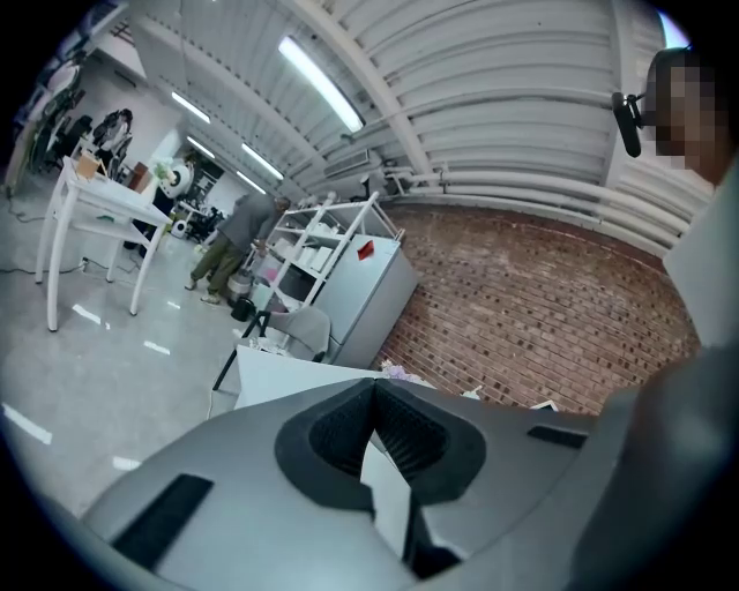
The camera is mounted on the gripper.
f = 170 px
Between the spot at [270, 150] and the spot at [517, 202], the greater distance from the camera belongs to the spot at [270, 150].
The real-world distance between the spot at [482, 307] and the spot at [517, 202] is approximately 1.08 m.
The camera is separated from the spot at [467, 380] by 1.17 m.
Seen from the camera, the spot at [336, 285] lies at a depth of 1.46 m.
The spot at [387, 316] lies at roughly 1.51 m from the camera.
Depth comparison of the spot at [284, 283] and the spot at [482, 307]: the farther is the spot at [284, 283].
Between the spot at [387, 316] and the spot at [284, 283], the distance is 1.48 m.
